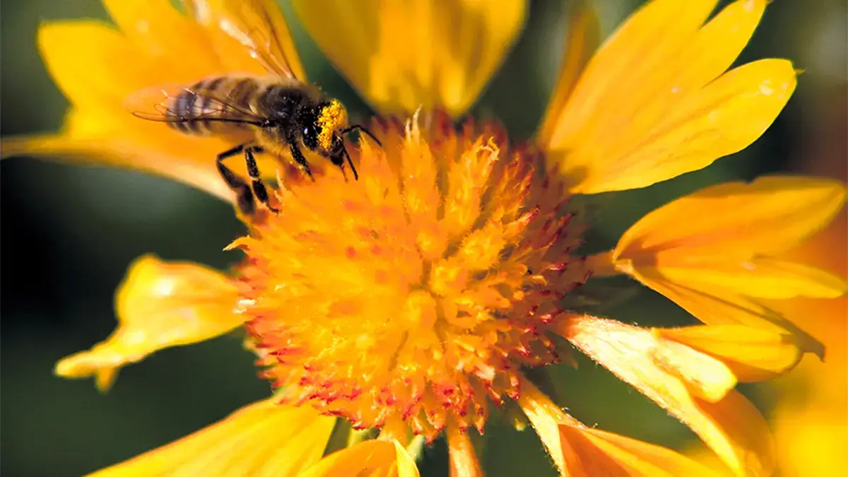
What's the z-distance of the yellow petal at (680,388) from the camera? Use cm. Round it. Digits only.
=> 9
